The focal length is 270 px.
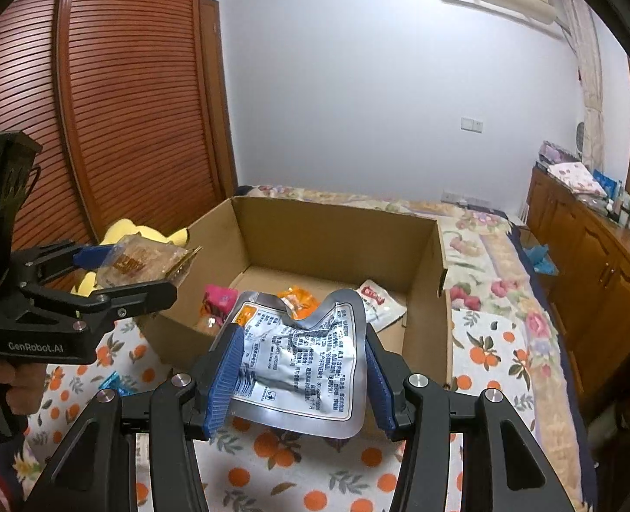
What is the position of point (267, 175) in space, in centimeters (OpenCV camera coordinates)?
(-41.9, -72.0, 228.0)

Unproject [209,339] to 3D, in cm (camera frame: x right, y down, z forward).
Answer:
(-7.7, 6.2, 17.9)

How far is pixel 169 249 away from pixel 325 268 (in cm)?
27.6

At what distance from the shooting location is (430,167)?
183.5 centimetres

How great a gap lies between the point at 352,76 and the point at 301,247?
5.897ft

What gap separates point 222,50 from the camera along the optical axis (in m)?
1.681

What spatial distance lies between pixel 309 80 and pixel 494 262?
174.6 centimetres

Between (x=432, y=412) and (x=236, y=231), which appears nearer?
(x=432, y=412)

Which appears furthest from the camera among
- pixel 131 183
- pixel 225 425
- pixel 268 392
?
pixel 131 183

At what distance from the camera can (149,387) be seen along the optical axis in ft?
0.825

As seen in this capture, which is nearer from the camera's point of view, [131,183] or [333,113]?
[131,183]

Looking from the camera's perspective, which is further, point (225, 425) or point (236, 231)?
point (236, 231)

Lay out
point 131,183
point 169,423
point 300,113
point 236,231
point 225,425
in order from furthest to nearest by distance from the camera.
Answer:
point 300,113 → point 131,183 → point 236,231 → point 225,425 → point 169,423

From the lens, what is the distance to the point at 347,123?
6.043 ft

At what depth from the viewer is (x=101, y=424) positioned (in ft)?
0.150

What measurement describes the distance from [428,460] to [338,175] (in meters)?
2.182

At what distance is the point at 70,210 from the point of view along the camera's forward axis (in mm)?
584

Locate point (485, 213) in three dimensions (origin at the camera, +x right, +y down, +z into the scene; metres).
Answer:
(0.918, -0.227, 1.217)

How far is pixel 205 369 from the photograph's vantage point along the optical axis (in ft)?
0.267

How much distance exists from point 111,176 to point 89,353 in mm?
912

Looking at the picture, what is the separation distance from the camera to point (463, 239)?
3.438 feet

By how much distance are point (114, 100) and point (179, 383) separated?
1.020m

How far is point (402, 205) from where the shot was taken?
1.321 m
